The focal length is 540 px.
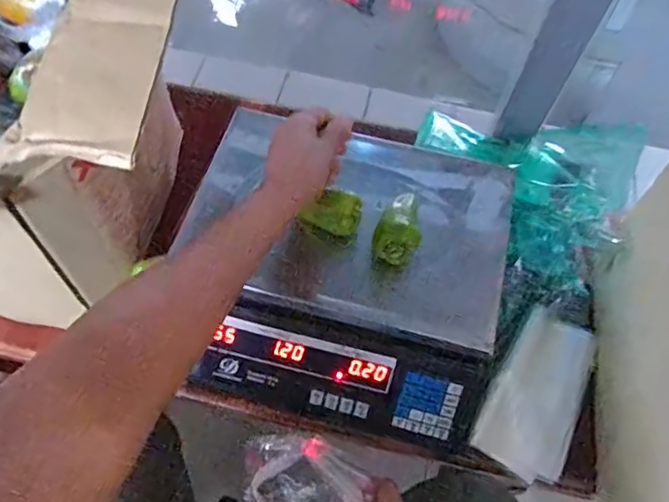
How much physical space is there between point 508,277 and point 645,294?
156 mm

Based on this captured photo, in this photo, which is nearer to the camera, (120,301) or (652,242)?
(120,301)

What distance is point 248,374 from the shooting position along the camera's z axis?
569 mm

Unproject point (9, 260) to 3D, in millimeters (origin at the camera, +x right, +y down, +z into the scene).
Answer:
(-392, 12, 640)

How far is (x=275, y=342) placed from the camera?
0.56 m

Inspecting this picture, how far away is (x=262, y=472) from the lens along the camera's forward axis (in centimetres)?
43.5

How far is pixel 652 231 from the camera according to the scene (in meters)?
0.55

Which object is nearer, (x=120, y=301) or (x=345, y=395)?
(x=120, y=301)

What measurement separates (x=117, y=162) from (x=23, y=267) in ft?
1.29

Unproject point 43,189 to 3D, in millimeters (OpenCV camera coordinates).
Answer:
(-235, -49, 429)

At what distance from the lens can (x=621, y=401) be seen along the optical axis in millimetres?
557

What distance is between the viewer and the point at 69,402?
0.27 meters

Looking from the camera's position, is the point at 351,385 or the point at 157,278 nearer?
the point at 157,278

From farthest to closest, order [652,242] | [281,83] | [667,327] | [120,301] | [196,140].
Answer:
[281,83]
[196,140]
[652,242]
[667,327]
[120,301]

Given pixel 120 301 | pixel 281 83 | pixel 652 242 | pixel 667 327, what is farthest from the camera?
pixel 281 83

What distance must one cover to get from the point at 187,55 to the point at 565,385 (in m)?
1.14

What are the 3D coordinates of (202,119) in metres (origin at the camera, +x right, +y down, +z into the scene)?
(-0.192, -0.190, 0.775)

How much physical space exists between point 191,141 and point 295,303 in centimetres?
34.8

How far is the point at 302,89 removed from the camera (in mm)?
1300

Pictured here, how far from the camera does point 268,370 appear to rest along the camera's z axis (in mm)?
567

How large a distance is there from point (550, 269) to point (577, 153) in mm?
178

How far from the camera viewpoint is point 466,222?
595 millimetres

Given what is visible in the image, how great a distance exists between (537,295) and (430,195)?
0.19m
